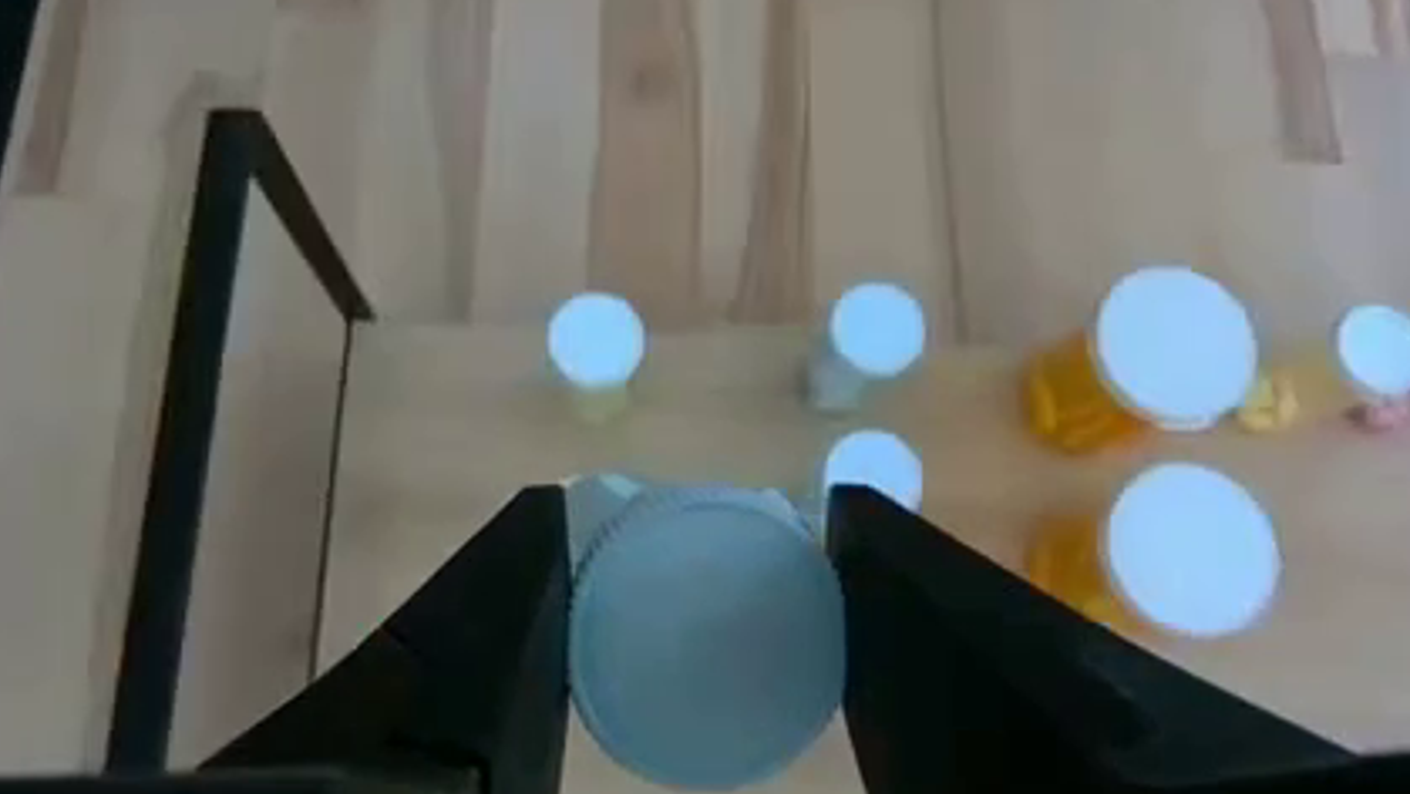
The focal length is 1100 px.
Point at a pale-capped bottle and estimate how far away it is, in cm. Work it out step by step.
Position in the image: (701, 644)
Edges: (705, 486), (705, 788)
Size in the image = 788 - 486 = 302 px
Real size ≈ 2.6 cm
Distance from the camera = focal length · real size / size in the image = 1100 · 2.6 / 302 = 9.5 cm
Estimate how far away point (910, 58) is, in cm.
45.1
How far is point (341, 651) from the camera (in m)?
0.332
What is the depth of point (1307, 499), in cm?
35.5
